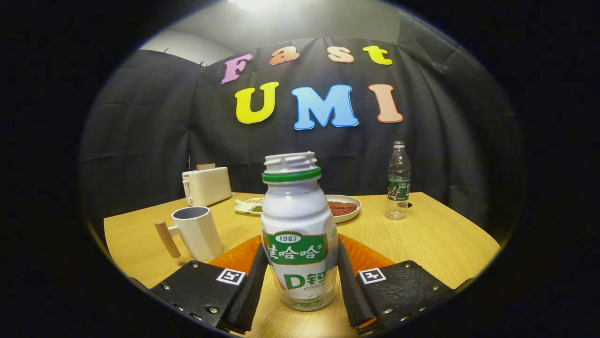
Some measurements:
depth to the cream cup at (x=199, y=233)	19.0 centimetres.
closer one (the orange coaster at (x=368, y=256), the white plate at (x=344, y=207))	The orange coaster.
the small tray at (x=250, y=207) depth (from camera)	48.4 centimetres.
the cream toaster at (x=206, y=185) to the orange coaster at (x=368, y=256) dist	61.1 centimetres.
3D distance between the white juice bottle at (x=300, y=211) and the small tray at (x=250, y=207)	44.4 centimetres.
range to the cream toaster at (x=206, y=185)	52.2 centimetres.
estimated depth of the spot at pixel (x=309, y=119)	74.2 centimetres.
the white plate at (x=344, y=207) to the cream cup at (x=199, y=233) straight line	38.4 centimetres.
